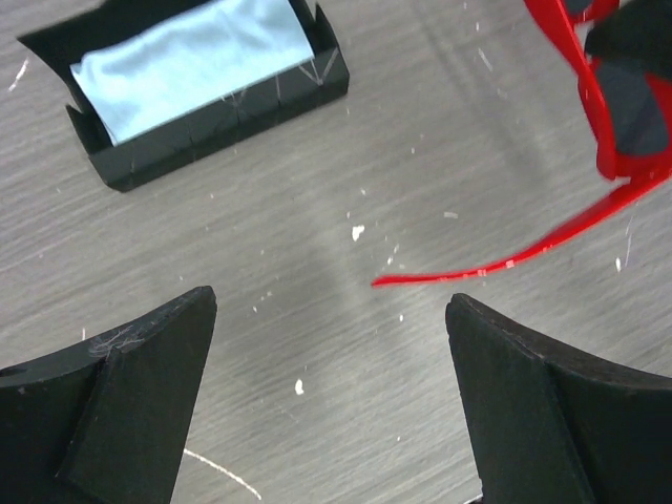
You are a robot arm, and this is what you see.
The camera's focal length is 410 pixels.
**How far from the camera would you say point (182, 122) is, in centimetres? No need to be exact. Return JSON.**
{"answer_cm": 24}

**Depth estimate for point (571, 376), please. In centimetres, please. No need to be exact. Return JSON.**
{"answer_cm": 7}

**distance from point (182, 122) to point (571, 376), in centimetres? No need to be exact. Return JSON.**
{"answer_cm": 23}

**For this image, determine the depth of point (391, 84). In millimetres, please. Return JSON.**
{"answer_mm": 280}

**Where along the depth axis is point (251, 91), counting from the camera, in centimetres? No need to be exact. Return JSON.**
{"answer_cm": 24}

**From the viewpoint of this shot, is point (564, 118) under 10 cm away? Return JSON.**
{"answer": false}

